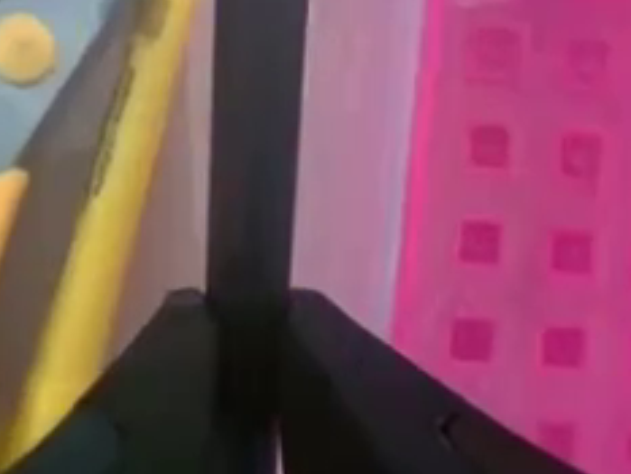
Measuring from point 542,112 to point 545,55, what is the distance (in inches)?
0.41

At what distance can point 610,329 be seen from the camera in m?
0.17

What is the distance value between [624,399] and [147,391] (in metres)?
0.12

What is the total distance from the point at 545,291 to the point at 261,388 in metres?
0.08

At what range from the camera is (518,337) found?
16.6cm

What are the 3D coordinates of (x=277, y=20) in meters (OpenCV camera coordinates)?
(-0.004, -0.024, 0.097)

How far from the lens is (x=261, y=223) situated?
10.0 cm

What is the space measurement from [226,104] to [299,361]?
29mm

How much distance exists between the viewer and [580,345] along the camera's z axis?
170 mm

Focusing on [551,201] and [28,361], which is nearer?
[28,361]

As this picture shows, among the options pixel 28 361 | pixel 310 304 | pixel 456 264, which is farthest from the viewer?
pixel 456 264

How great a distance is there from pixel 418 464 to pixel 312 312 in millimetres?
36

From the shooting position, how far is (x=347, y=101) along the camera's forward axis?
0.15 m

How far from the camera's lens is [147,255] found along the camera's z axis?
0.14 meters

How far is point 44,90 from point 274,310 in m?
0.05

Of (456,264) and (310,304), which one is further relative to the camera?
(456,264)

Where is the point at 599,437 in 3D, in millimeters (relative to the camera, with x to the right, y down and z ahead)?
(50, 36, 171)

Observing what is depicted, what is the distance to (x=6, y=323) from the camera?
0.13m

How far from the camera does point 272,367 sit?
10.3cm

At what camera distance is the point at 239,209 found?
0.10 m

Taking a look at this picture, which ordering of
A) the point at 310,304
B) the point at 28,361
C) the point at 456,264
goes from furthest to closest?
the point at 456,264
the point at 28,361
the point at 310,304

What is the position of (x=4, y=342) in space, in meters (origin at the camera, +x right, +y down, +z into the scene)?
(-0.049, 0.017, 0.134)
